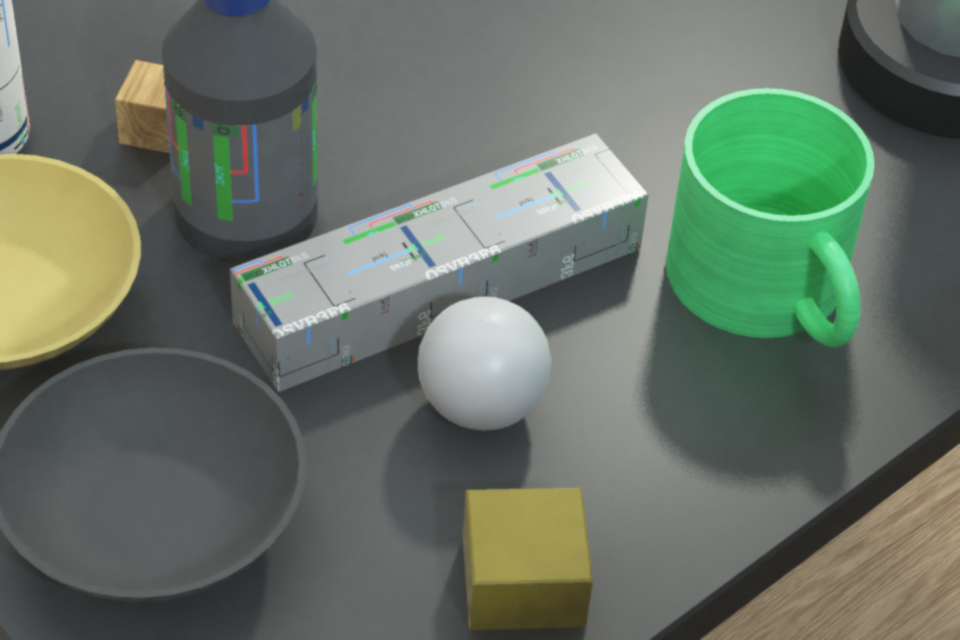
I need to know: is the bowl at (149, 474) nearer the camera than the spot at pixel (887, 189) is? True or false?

True

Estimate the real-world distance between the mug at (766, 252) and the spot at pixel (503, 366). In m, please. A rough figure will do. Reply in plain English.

The distance is about 0.13m.

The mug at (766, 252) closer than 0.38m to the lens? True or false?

False

